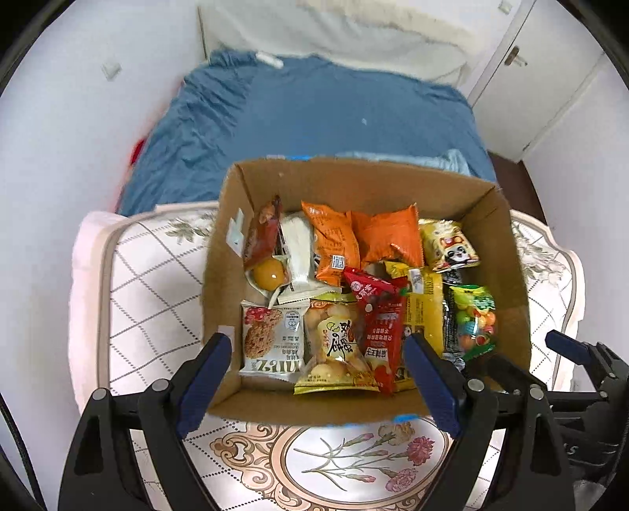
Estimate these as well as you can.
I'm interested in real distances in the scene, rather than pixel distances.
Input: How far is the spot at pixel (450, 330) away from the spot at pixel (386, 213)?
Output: 16.8cm
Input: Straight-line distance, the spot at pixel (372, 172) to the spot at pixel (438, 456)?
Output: 39.2cm
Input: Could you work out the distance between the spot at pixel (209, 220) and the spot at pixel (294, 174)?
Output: 14.3cm
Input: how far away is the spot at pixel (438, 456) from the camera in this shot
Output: 23.7cm
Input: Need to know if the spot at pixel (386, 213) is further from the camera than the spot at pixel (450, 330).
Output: Yes
